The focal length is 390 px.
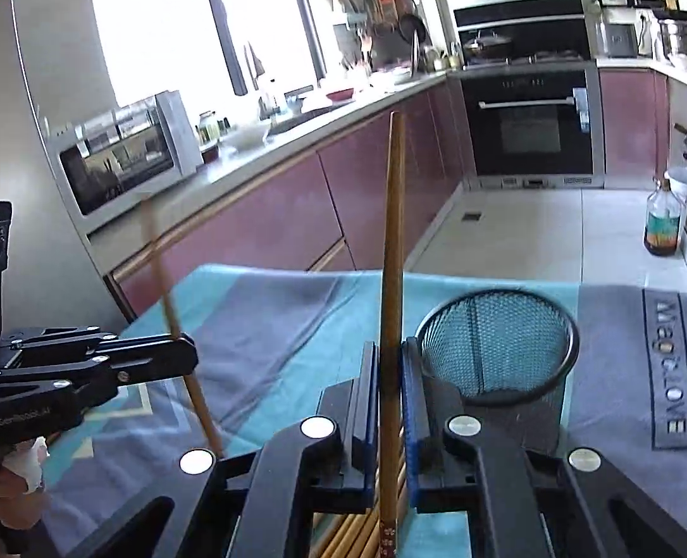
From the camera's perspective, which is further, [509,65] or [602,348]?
[509,65]

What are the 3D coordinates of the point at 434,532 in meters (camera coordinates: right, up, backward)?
(0.050, -0.155, -0.195)

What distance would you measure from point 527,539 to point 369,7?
2.92 metres

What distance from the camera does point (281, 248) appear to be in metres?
1.05

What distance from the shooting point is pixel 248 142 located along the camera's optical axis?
1186mm

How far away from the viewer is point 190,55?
1426mm

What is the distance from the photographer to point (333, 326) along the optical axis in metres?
0.40

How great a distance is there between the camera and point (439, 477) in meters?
0.07

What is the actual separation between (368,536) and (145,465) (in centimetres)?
21.6

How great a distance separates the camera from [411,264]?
1851 millimetres

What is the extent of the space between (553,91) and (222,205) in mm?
1954

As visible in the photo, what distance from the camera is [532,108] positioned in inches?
75.61

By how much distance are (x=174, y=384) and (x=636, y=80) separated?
239.2 cm

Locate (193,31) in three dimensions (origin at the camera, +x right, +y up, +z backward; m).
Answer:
(-0.715, 1.095, -1.411)

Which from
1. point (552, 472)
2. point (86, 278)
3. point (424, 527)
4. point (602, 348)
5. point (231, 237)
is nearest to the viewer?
point (552, 472)

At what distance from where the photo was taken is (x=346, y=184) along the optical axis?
130.2 cm

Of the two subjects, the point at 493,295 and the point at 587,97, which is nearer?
the point at 493,295
